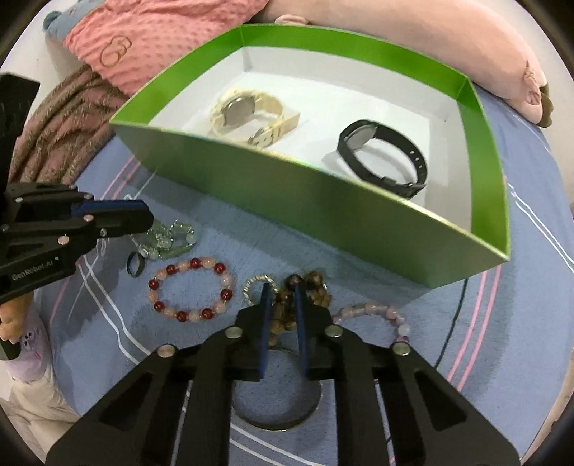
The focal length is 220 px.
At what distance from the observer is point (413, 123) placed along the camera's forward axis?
0.186 m

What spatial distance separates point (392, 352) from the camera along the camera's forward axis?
6.4 centimetres

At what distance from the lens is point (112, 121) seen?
0.396 ft

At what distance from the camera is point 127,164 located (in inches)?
7.70

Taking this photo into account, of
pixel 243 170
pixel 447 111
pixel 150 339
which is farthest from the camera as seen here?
pixel 447 111

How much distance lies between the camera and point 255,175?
0.352 ft

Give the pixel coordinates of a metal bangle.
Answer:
(277, 425)

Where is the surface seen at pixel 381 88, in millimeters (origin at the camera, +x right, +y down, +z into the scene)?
(111, -167, 193)

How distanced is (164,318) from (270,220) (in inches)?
4.18

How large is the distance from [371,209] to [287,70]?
0.243m

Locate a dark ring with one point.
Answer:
[136,264]

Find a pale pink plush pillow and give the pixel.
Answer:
(413,43)

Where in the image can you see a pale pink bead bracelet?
[373, 310]

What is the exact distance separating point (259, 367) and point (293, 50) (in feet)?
0.974

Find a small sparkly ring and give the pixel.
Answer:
[259, 285]

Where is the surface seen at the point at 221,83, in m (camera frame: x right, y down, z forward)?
(-0.077, -0.188, 0.220)

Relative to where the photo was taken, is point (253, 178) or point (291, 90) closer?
point (253, 178)

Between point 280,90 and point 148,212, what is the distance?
19.5cm

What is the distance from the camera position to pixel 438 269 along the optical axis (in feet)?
0.332

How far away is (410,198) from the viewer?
15.2cm

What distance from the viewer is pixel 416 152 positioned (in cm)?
14.3

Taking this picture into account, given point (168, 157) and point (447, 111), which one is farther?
point (447, 111)

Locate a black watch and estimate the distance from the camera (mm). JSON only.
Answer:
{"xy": [384, 158], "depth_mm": 169}
